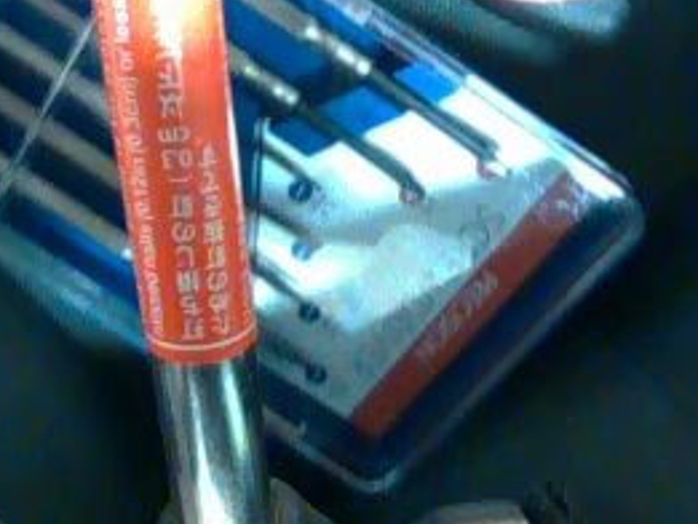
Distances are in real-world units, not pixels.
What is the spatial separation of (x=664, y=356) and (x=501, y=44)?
0.056 metres

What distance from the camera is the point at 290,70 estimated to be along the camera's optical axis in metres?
0.133

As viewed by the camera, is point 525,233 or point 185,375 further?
point 525,233

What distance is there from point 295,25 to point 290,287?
0.151ft

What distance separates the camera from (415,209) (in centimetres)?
14.5

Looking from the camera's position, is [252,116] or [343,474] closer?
[252,116]

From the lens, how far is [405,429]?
0.160m

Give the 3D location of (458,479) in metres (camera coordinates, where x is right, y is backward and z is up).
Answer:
(0.017, -0.144, -0.035)

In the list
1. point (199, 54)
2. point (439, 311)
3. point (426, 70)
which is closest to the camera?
point (199, 54)

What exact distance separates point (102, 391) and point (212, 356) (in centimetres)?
7.8

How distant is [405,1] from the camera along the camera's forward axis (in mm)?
147

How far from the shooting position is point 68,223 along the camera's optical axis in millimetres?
144

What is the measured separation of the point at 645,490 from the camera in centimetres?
11.3

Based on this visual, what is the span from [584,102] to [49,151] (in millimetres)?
91

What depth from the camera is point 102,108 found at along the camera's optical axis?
134 mm

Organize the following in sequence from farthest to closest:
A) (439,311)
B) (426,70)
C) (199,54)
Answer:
(439,311) → (426,70) → (199,54)

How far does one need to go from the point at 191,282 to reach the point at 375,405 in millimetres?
91

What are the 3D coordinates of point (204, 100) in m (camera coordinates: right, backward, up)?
(-0.012, -0.070, 0.013)

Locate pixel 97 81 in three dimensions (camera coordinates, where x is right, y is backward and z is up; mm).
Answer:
(-40, -132, 29)

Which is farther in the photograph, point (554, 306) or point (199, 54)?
point (554, 306)

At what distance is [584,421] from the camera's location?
13.3 cm

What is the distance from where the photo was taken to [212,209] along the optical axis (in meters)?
0.074

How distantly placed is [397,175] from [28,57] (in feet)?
0.203
